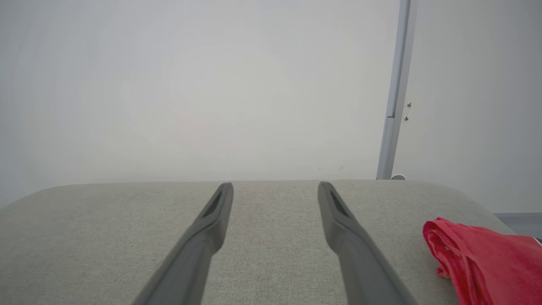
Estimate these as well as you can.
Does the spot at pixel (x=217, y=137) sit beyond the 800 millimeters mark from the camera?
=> No
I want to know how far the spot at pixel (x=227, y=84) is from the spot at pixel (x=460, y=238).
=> The spot at pixel (x=227, y=84) and the spot at pixel (x=460, y=238) are 552 millimeters apart.
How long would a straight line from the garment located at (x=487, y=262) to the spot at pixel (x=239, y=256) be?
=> The distance separating the garment located at (x=487, y=262) and the spot at pixel (x=239, y=256) is roughly 267 millimeters.
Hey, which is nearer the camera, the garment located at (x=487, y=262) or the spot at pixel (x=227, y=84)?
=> Between the spot at pixel (x=227, y=84) and the garment located at (x=487, y=262), the nearer to the camera turns out to be the garment located at (x=487, y=262).
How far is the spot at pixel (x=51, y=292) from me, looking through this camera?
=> Relative to the camera, the spot at pixel (x=51, y=292) sits at a depth of 242 millimeters.
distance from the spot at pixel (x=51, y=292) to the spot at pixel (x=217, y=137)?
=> The straight-line distance between the spot at pixel (x=51, y=292) and the spot at pixel (x=217, y=137) is 463 millimeters.
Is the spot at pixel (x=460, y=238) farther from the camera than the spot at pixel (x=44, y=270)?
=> No
